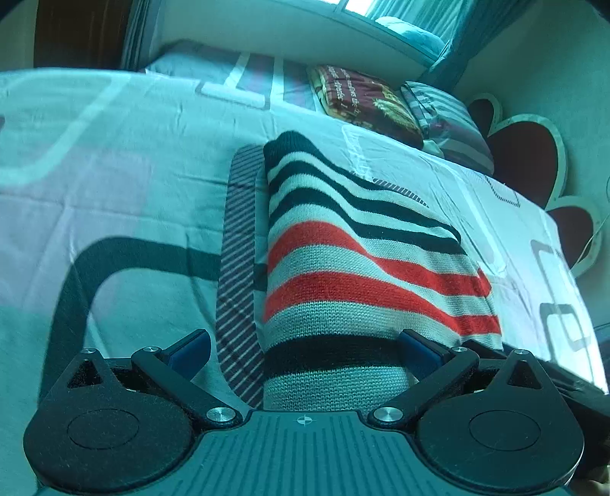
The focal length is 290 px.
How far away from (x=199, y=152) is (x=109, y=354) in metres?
0.201

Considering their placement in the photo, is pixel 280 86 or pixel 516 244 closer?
pixel 516 244

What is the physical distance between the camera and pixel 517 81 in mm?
1209

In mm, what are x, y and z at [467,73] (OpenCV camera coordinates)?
(1093, -1310, 1366)

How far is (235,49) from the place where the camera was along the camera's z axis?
48.87 inches

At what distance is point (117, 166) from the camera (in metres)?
0.203

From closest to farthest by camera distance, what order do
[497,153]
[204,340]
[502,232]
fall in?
1. [204,340]
2. [502,232]
3. [497,153]

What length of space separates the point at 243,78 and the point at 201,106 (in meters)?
0.950

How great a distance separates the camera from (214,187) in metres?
0.234

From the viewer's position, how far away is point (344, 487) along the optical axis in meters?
0.041

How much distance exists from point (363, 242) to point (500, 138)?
5.945 feet

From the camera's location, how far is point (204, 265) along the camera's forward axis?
19.1 cm

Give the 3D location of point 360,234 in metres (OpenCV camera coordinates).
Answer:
(0.039, -0.023, 0.202)

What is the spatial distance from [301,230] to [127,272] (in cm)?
12.0

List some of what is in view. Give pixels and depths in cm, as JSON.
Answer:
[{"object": "striped knit garment", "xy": [362, 267], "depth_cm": 16.2}, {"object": "bed", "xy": [114, 160], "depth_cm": 20.4}]

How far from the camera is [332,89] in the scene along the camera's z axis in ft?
3.385

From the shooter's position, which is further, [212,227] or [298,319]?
[212,227]

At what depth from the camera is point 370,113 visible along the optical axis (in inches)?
40.82
